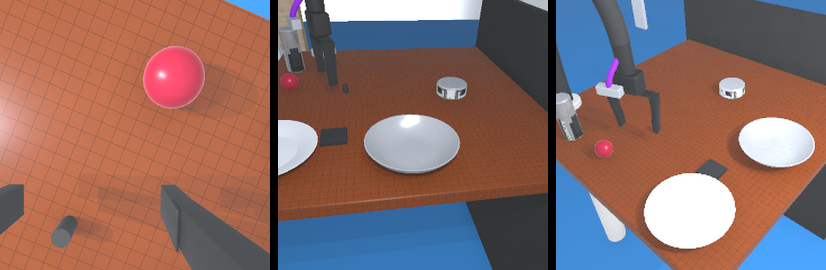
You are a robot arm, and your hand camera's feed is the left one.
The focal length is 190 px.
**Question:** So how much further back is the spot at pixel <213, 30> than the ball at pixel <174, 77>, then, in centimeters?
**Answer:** 4.7

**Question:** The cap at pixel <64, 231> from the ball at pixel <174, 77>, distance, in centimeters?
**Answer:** 14.8

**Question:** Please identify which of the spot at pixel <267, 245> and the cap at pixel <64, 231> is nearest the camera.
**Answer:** cap at pixel <64, 231>

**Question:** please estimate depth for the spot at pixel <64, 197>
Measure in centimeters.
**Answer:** 17.3

